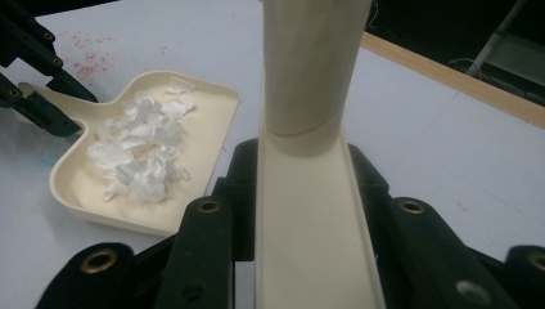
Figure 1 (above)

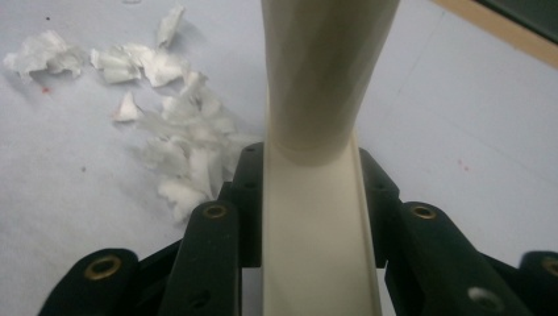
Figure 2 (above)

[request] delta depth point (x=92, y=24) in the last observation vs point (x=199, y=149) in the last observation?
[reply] I'd say 3.0 centimeters.
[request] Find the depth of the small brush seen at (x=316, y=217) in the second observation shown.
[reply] I'd say 7.6 centimeters.
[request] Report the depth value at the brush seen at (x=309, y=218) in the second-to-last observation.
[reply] That's 7.5 centimeters.
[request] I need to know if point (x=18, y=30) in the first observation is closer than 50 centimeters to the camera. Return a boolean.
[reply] true
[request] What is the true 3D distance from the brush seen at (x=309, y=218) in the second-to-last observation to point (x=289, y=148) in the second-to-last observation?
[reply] Roughly 2.5 centimeters.
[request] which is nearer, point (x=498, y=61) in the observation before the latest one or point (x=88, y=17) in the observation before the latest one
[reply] point (x=88, y=17) in the observation before the latest one
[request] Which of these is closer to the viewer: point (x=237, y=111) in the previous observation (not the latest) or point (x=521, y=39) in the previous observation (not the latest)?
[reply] Should be point (x=237, y=111) in the previous observation (not the latest).
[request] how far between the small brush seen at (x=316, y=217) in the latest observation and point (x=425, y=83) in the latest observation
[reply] Around 20.9 centimeters.
